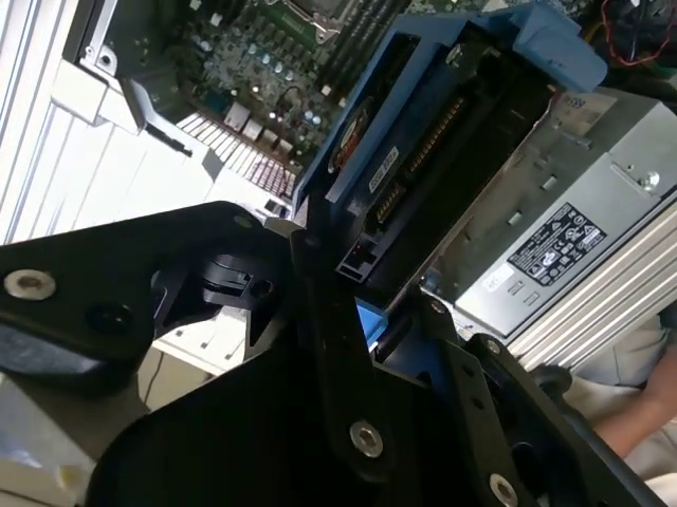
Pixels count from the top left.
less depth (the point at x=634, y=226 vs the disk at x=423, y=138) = The disk at x=423, y=138.
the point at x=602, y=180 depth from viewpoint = 0.31 m.
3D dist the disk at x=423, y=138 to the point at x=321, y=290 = 0.05 m.
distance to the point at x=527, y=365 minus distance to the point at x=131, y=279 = 0.55 m.
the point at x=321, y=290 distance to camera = 0.09 m.
